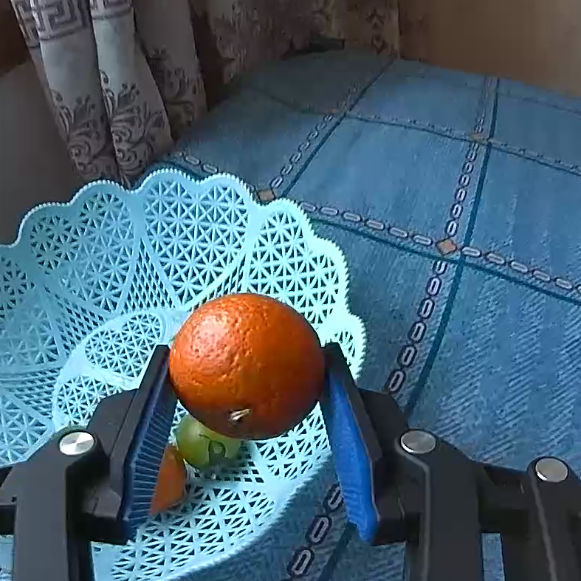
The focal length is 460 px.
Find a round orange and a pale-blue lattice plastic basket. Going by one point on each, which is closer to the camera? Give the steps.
Round orange: pixel (245, 363), depth ≈ 9.8 cm
Pale-blue lattice plastic basket: pixel (119, 256), depth ≈ 26.4 cm
Depths: 9.8 < 26.4
Closer: round orange
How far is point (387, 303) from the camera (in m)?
0.238
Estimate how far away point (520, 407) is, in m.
0.180
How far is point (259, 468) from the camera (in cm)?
16.8
